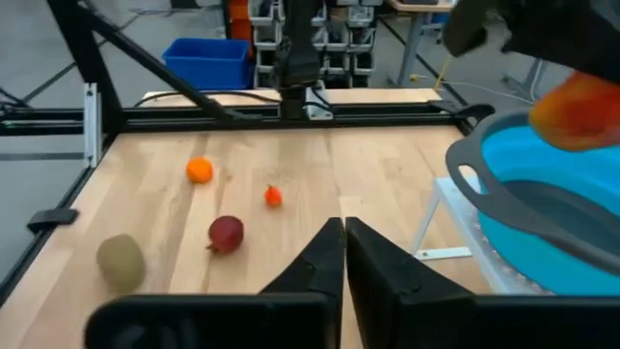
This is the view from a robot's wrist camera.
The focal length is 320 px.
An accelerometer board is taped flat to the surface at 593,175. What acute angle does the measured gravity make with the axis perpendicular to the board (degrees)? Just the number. 64
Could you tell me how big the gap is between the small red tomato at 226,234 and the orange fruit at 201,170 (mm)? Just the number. 126
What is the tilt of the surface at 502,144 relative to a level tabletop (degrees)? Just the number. 57
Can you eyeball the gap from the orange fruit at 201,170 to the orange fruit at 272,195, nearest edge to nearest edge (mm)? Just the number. 106
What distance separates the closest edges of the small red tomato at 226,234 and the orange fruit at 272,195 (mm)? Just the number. 72
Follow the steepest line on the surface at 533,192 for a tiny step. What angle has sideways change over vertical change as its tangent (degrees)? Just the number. 85
